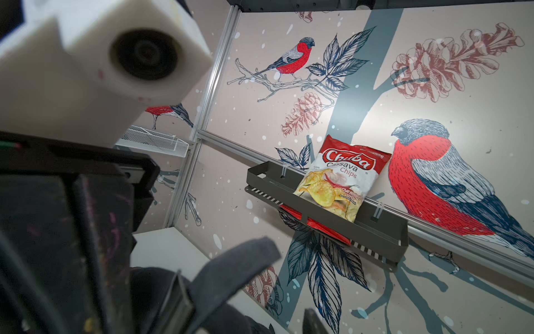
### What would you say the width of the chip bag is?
0.159 m

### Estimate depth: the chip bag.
0.484 m

